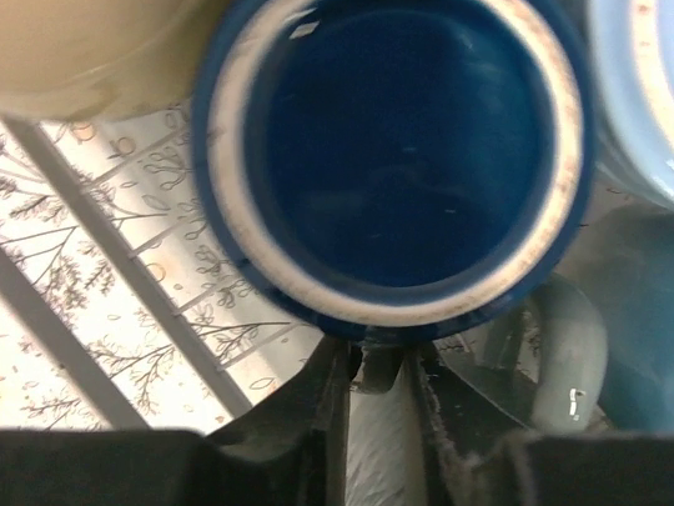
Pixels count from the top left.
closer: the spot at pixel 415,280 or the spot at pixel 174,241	spot at pixel 415,280
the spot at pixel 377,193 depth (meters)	0.12
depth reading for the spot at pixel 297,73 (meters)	0.11
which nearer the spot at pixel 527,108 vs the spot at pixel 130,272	spot at pixel 527,108
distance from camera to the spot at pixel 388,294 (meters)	0.12
